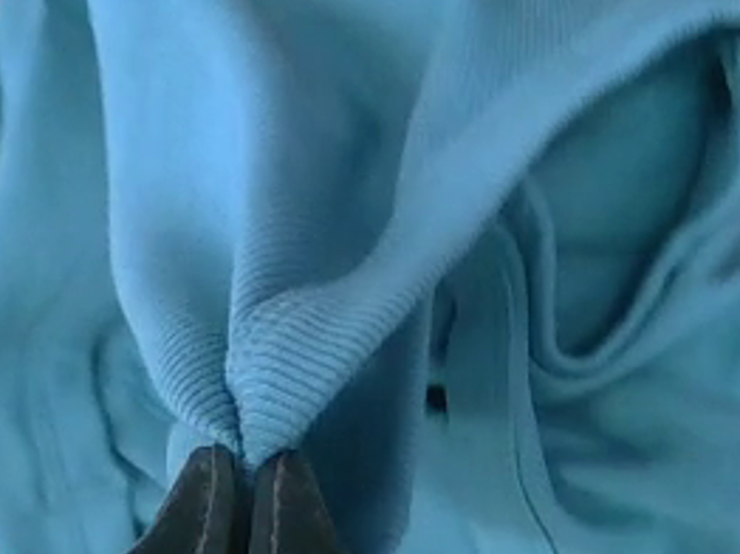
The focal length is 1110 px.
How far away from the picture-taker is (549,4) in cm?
23.4

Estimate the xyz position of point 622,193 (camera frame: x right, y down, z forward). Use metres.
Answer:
(0.055, -0.018, 0.247)

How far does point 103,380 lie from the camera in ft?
0.967

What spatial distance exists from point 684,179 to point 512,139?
65mm

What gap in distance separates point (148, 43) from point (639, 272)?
116mm

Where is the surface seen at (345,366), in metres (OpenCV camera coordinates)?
(-0.003, 0.012, 0.146)

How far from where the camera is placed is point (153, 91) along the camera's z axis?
0.202 meters

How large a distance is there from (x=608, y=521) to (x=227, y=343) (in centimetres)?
12.1

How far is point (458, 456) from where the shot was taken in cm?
24.0

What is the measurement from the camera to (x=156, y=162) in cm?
19.3

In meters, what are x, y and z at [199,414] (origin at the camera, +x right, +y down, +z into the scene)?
(-0.023, 0.018, 0.146)

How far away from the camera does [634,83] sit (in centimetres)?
24.1

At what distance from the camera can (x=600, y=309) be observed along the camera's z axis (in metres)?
0.249

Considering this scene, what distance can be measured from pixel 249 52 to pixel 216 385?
0.073 metres

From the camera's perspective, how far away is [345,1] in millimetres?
261

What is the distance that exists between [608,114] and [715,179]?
26 millimetres

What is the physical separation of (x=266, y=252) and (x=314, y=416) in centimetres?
2.9

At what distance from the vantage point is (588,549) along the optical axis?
234mm
